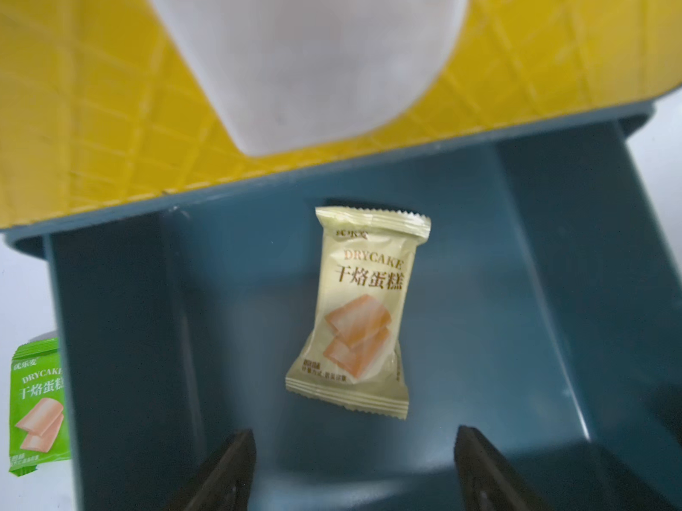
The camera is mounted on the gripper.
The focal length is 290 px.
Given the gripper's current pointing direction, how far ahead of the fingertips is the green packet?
5.8 cm
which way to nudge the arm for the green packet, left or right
Left
